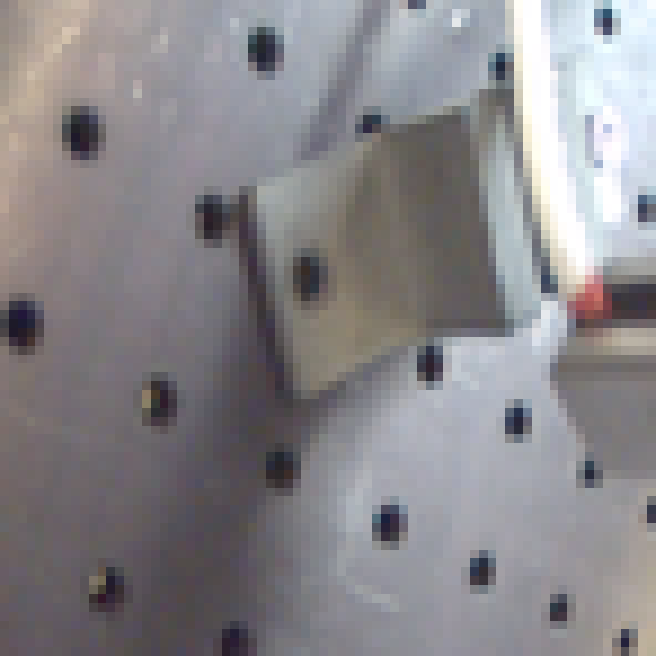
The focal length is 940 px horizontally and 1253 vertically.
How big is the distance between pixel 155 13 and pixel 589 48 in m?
0.100

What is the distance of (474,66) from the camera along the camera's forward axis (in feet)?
0.590

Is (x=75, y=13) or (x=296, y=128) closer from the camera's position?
(x=75, y=13)

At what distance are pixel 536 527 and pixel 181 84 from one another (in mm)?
99

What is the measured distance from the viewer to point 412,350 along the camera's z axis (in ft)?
0.565

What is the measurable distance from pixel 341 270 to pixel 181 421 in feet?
0.111

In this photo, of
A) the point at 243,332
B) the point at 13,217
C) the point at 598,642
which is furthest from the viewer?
the point at 598,642

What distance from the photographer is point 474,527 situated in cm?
18.0

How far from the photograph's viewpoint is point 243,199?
0.153m

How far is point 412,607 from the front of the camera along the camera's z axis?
172 millimetres

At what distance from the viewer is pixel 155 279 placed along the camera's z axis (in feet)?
0.480

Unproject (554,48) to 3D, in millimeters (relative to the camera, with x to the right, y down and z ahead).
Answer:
(48, -45, 191)

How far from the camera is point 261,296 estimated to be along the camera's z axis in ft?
0.509

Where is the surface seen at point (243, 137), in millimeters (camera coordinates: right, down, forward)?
(-14, -24, 154)

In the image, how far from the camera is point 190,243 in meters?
0.150

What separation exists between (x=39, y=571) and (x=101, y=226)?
41 millimetres

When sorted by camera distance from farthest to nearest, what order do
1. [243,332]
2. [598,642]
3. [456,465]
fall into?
[598,642]
[456,465]
[243,332]

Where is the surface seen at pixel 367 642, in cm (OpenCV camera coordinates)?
(0.7, 4.3, 16.7)

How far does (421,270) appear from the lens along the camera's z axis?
6.47 inches

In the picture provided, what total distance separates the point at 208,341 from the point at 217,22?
40 millimetres

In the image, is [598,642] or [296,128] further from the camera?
[598,642]

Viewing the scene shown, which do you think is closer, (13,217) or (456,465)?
(13,217)

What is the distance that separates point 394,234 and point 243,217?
0.029 m
